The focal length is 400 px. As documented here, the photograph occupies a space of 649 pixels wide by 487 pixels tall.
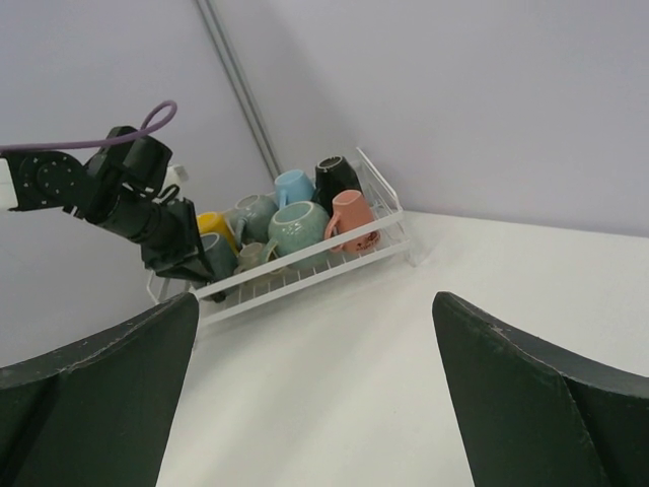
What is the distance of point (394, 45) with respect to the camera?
61.6cm

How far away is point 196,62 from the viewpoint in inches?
32.66

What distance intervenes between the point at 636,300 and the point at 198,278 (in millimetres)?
573

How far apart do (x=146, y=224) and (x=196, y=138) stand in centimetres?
42.2

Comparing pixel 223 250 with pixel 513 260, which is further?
pixel 223 250

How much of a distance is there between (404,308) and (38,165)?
47.4 centimetres

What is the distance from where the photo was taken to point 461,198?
70.2cm

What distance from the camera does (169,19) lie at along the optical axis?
2.556 feet

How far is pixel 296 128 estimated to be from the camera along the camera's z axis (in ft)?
2.874

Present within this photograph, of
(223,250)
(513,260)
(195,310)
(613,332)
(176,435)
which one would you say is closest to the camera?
(195,310)

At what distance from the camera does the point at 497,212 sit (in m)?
0.671

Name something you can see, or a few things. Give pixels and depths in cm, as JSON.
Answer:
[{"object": "rack", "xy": [304, 272], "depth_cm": 68.8}]

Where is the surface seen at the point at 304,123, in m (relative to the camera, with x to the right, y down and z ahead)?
(-0.042, -0.264, 0.850)

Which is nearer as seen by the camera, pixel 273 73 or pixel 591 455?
pixel 591 455

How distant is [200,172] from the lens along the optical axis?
0.876 meters

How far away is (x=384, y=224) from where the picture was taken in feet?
1.960

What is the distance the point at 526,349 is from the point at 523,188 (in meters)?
0.597

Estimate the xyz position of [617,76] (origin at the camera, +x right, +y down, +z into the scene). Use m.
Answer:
(0.344, -0.200, 0.461)
